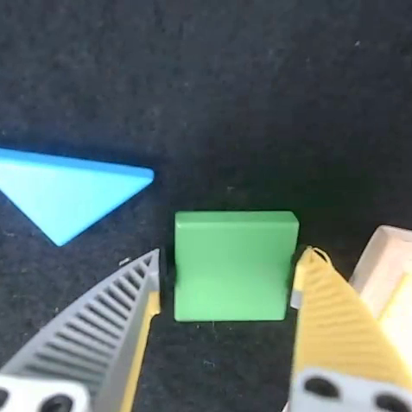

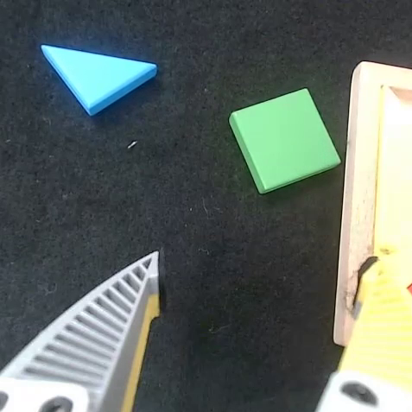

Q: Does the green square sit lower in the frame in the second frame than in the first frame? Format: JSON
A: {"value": "no"}
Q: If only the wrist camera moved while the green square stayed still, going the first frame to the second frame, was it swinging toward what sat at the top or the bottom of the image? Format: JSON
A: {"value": "the bottom"}
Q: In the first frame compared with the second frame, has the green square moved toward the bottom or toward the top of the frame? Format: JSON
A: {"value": "toward the bottom"}
